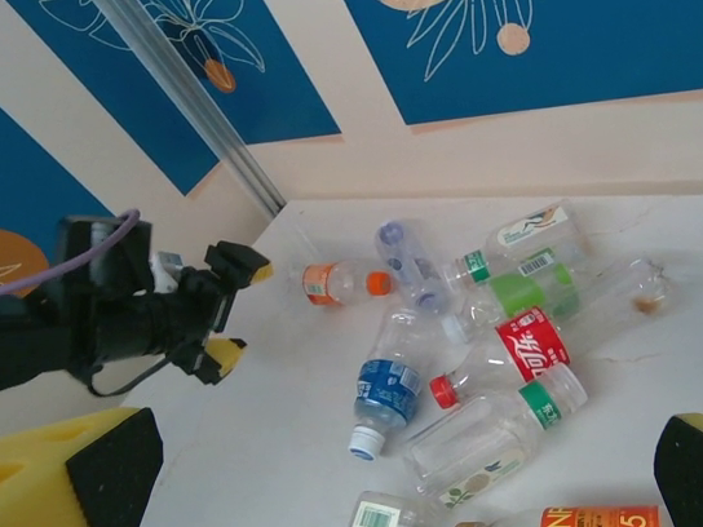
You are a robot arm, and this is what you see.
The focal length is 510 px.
Sweeping the blue-labelled bottle at pixel (384,389) farther from the red-labelled bottle at pixel (526,345): fingers go on which side of the blue-labelled bottle at pixel (384,389), left or right, in the camera view? -> right
Nudging the red-labelled bottle at pixel (526,345) sideways with fingers on its right side in the camera's view: toward the gripper or away from the gripper? -> toward the gripper
Suppose the green-labelled bottle at pixel (520,293) is centered in the frame; which way should the camera turn to center the blue-labelled bottle at pixel (384,389) instead, right or left? -> left
